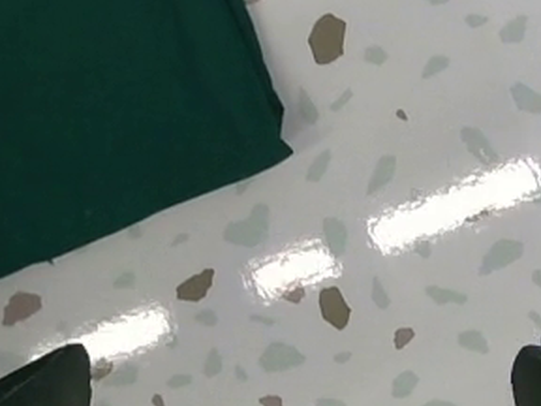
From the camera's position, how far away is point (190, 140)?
0.299 meters

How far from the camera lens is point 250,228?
31.3 centimetres

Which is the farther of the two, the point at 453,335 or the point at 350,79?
the point at 453,335

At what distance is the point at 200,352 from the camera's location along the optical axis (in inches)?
12.81

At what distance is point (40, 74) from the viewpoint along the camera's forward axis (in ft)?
0.964

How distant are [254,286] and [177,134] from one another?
7.3 centimetres

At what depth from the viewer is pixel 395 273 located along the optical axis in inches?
12.49

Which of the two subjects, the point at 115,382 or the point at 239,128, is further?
the point at 115,382

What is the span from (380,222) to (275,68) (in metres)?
0.077

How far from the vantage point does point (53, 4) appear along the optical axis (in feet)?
0.946

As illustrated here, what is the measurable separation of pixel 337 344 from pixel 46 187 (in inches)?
5.51

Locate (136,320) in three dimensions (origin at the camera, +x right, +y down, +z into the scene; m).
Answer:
(-0.058, 0.051, 0.322)

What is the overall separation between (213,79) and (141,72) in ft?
0.090

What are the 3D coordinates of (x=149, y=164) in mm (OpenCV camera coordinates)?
(-48, -15, 301)

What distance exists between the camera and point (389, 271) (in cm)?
31.7

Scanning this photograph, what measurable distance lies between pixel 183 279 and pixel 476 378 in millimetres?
140

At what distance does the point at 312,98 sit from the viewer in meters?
0.301

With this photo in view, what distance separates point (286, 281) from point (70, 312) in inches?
3.72

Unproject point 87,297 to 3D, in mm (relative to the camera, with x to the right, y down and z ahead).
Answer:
(-79, 41, 320)

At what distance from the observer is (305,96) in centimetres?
30.1
